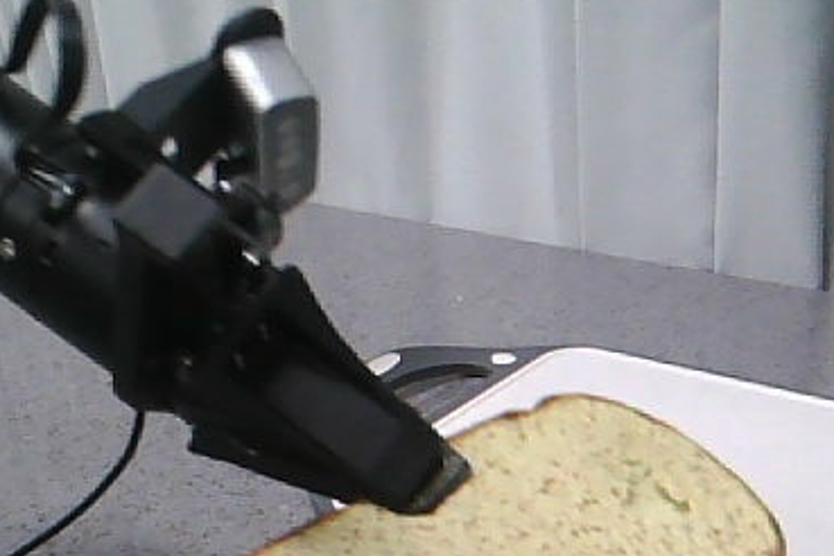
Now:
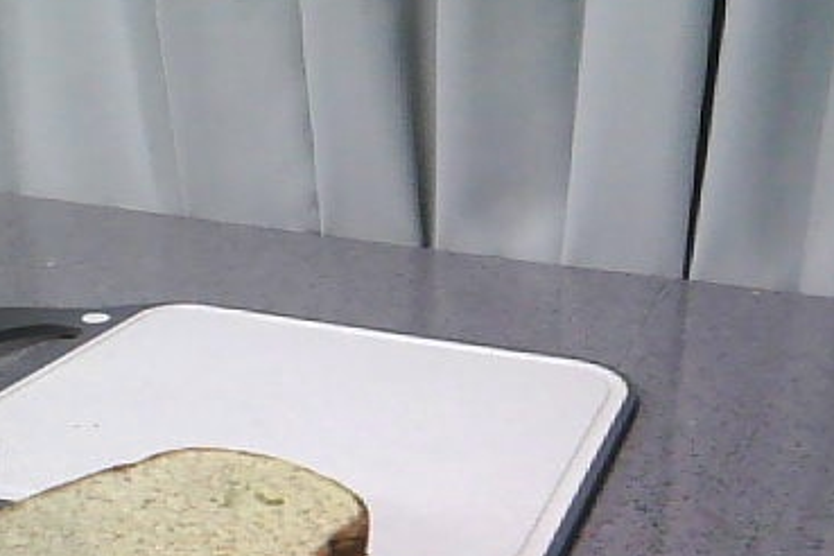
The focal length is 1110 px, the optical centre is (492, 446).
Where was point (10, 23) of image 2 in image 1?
[438, 64]
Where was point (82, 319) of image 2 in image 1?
[492, 360]
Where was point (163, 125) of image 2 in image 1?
[570, 161]
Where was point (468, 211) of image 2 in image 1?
out of view
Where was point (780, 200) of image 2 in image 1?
out of view
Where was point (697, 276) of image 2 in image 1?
out of view
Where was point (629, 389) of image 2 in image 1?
out of view
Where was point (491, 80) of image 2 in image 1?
out of view
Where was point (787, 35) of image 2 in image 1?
out of view
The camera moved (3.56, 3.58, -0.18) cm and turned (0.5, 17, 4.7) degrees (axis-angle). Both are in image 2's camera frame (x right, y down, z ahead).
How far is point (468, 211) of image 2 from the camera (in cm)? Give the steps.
In image 1: out of view, so can't triangulate
Depth by eye ≈ 81.7 cm
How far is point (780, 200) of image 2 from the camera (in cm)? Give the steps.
In image 1: out of view, so can't triangulate
Depth by eye ≈ 75.3 cm
